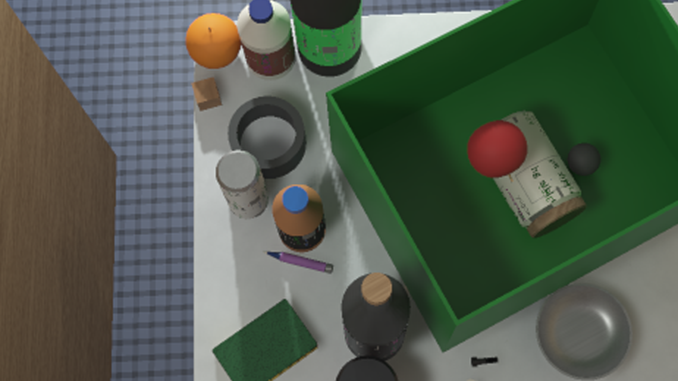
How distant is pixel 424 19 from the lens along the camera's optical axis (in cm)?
150.9

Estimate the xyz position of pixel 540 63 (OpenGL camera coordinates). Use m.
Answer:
(0.274, 0.172, -1.484)

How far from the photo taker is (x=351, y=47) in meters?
1.42

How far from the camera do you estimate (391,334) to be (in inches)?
47.25

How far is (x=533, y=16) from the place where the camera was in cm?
135.2

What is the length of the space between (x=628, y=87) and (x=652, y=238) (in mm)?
208

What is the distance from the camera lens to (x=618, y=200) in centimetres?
142.9

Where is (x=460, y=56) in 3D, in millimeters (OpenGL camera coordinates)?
(150, 166, -1351)

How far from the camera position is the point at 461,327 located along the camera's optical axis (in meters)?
1.22

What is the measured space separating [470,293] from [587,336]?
0.15 metres

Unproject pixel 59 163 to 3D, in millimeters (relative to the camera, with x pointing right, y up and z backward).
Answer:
(-424, 42, -1690)

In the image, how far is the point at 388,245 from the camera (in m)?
1.38

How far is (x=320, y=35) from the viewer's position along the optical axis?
1.36 meters

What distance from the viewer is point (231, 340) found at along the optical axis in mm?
1369
